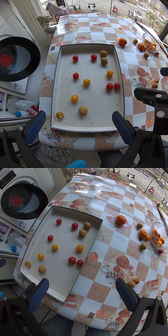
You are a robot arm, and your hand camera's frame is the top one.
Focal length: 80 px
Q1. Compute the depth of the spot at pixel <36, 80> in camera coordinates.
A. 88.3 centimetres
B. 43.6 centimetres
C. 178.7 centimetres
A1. A. 88.3 centimetres

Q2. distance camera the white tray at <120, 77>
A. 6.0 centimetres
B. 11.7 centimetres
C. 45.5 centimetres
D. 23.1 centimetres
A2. D. 23.1 centimetres

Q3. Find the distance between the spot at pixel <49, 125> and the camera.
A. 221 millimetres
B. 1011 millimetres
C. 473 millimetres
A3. A. 221 millimetres

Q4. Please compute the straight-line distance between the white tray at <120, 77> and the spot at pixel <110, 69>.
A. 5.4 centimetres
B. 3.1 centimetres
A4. A. 5.4 centimetres

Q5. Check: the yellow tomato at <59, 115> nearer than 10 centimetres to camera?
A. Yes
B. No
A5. B. No

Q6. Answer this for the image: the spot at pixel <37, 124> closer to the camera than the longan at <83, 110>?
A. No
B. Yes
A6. B. Yes

